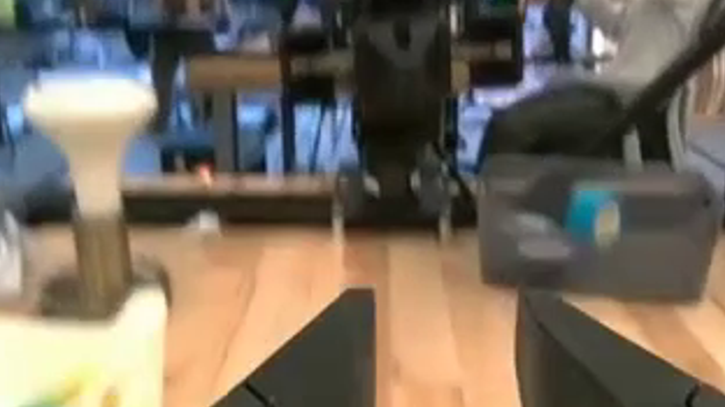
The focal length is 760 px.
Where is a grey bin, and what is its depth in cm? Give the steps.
Position in the image: (642, 261)
Edges: (479, 216), (714, 242)
Size in the image = sqrt((714 - 479)^2 + (242 - 216)^2) = 236 px
True size ≈ 18.3 cm
Depth = focal length * true size / size in the image = 760 * 18.3 / 236 = 58.9 cm
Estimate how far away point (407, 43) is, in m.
0.576
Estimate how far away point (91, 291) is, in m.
0.575
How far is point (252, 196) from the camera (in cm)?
81.8
